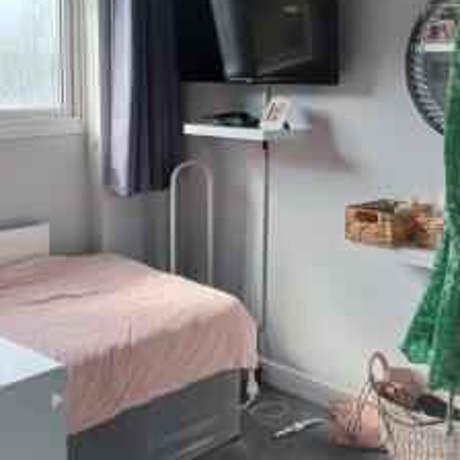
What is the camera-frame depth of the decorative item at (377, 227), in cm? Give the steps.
Edges: (344, 222), (418, 225)
Physical size across the line of sight ≈ 26.8 cm
Size in the image = √((418 − 344)² + (225 − 222)²) = 74 px
Focal length ≈ 700 px
Distance from the camera = focal length × physical size / size in the image = 700 × 26.8 / 74 = 253.5 cm
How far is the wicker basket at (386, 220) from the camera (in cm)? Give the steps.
Edges: (344, 222), (418, 225)
Physical size across the line of sight ≈ 26.8 cm
Size in the image = √((418 − 344)² + (225 − 222)²) = 74 px
Distance from the camera = focal length × physical size / size in the image = 700 × 26.8 / 74 = 253.5 cm
